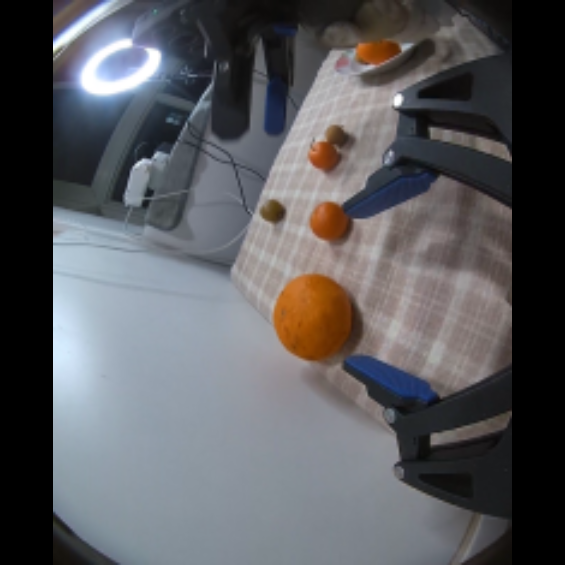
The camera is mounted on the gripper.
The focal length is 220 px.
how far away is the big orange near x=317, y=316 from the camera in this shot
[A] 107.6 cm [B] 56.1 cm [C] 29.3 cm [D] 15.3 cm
D
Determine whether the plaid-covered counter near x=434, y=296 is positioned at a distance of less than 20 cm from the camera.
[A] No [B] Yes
B
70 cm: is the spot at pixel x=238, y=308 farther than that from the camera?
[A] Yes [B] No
B
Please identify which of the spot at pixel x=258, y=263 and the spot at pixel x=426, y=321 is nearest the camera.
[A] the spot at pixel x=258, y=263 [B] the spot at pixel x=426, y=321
B
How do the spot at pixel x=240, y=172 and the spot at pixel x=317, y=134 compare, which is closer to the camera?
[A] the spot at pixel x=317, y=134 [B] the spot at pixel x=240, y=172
A
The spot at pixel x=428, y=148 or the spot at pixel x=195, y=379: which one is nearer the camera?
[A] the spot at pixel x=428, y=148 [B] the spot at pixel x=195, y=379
A
